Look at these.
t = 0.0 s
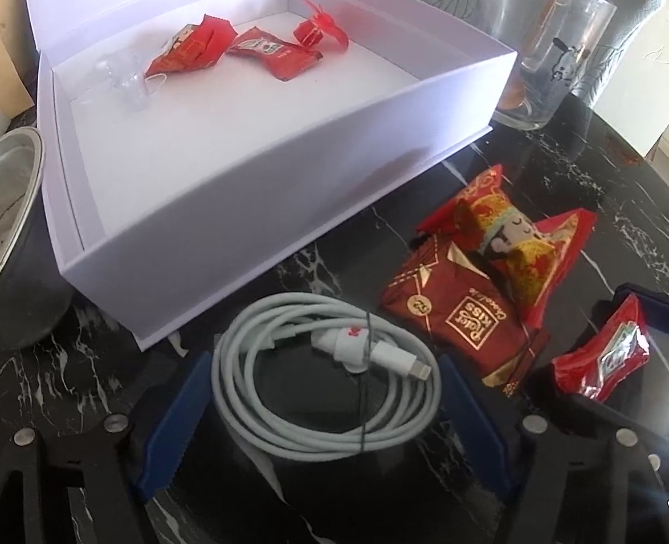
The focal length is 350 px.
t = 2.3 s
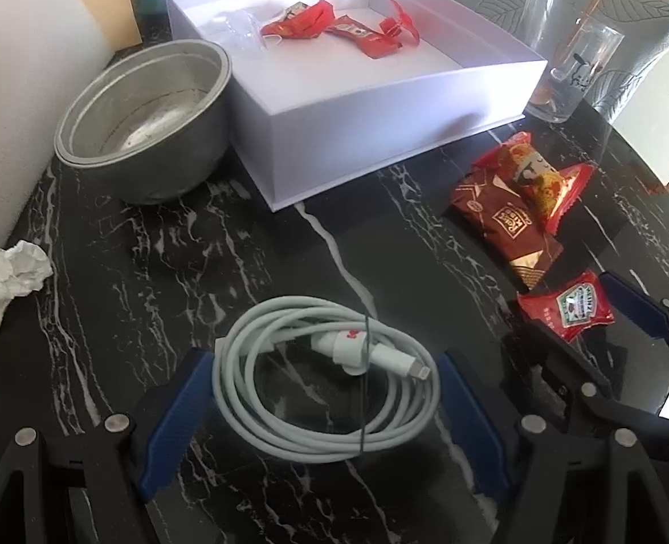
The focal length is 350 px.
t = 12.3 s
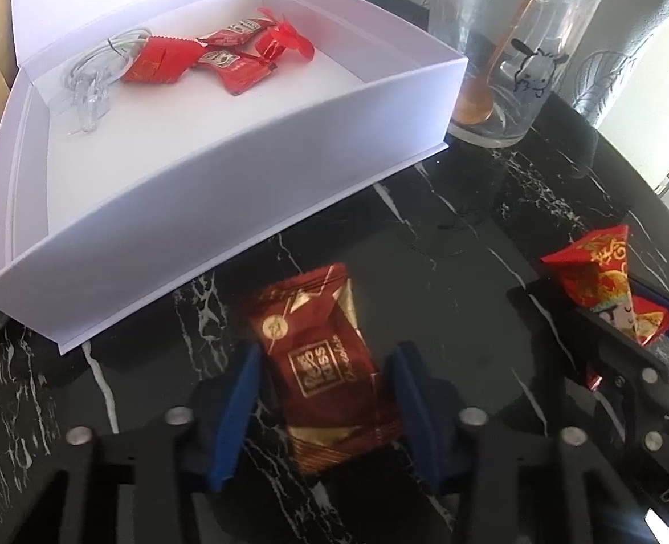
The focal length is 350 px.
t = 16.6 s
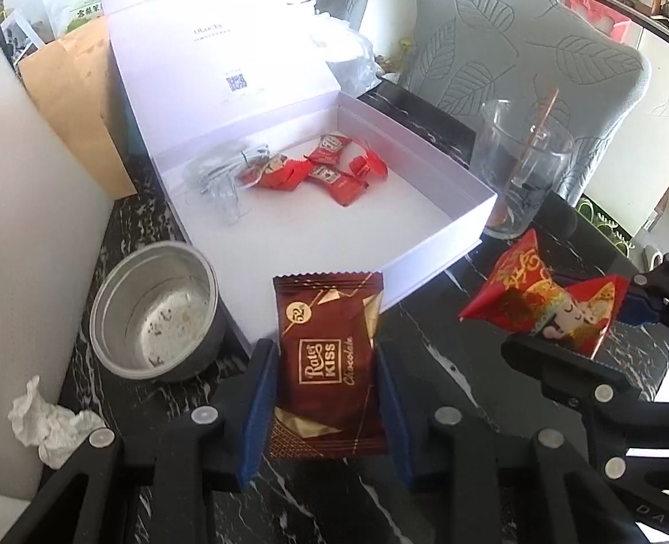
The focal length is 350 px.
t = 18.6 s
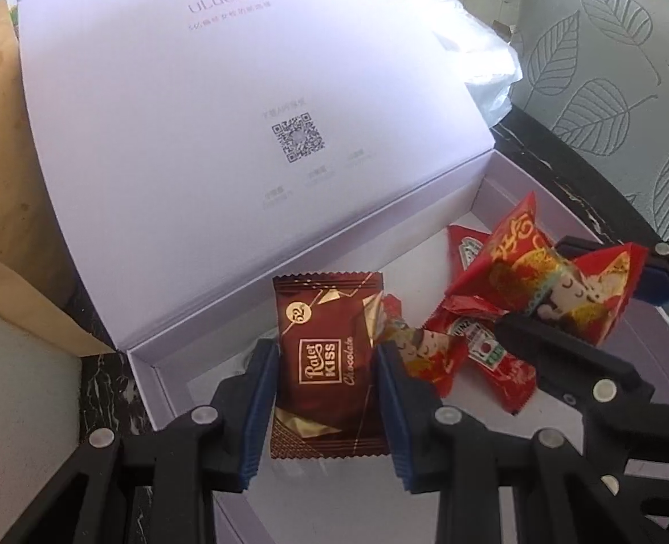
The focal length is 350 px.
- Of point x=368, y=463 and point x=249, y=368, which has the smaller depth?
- Point x=249, y=368 is closer to the camera.
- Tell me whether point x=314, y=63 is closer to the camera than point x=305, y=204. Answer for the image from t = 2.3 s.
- No.
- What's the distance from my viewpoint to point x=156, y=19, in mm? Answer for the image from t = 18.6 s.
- Estimated at 122 mm.
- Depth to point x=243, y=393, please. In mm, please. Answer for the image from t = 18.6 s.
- It's 88 mm away.
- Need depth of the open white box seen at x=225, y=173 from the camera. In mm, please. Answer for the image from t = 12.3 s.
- The camera is 108 mm from the open white box seen at x=225, y=173.
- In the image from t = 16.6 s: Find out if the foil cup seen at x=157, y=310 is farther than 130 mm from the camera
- Yes.
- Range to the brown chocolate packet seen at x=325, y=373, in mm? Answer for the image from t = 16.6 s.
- 117 mm or so.
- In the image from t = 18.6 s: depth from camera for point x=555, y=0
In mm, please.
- Somewhere near 275 mm.
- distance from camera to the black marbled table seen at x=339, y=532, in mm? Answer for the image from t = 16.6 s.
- Estimated at 170 mm.
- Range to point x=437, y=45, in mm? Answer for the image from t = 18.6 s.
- Estimated at 169 mm.
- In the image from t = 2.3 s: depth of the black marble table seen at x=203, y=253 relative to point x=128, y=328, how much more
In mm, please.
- 21 mm more distance.
